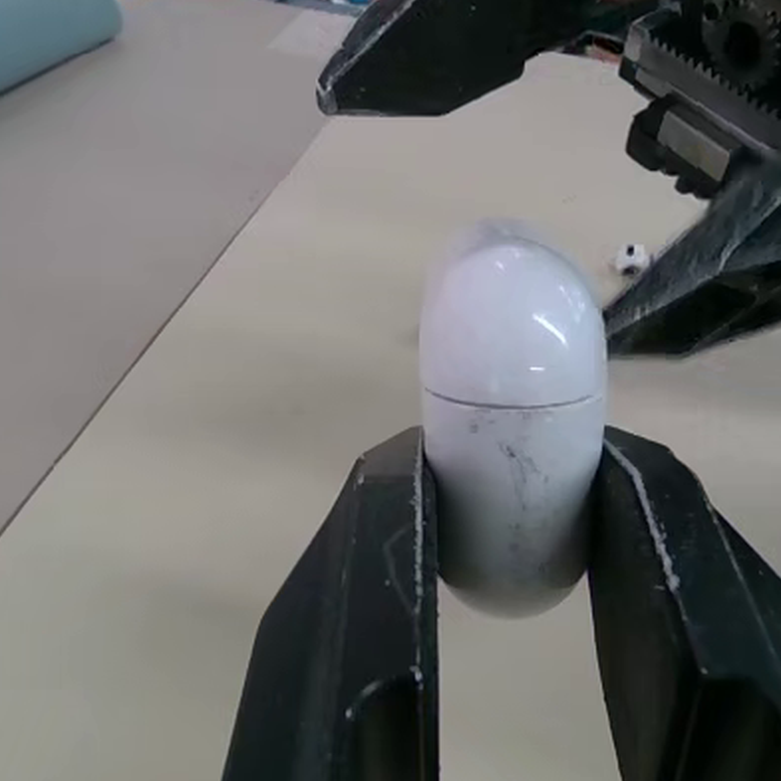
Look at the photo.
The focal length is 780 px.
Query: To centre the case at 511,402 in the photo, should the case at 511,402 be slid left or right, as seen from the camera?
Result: Left
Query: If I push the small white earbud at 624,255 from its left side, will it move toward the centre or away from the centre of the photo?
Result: Away from the centre
